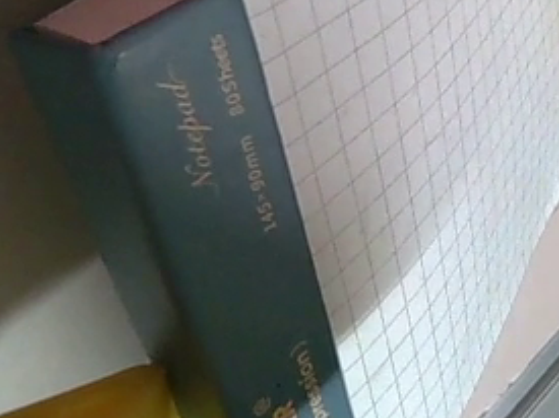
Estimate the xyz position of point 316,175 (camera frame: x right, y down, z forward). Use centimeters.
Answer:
(0.4, -0.4, 9.4)

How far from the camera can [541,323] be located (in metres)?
0.219

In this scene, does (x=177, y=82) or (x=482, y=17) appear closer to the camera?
(x=177, y=82)

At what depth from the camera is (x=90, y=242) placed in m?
0.114

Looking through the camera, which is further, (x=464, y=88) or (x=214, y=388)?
(x=464, y=88)

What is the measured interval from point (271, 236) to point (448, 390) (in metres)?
0.055

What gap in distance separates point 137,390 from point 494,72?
0.073 metres

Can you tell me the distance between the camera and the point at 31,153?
0.104m

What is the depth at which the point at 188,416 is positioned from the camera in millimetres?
98

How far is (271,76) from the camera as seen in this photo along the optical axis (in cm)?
8.5

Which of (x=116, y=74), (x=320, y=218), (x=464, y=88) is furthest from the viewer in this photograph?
(x=464, y=88)

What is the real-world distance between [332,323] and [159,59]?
0.044 m

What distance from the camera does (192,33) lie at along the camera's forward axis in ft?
0.251

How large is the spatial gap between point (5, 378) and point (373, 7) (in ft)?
0.220

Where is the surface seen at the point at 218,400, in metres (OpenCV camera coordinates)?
(-0.006, 0.021, 0.092)

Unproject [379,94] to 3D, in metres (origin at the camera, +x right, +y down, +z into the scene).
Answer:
(0.013, -0.015, 0.100)

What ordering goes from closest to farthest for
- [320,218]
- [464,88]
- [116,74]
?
[116,74] < [320,218] < [464,88]

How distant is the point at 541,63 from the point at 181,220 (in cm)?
8.7

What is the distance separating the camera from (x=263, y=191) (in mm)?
89

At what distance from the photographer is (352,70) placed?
0.095 m

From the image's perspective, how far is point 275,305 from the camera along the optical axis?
0.094m

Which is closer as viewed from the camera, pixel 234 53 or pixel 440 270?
pixel 234 53
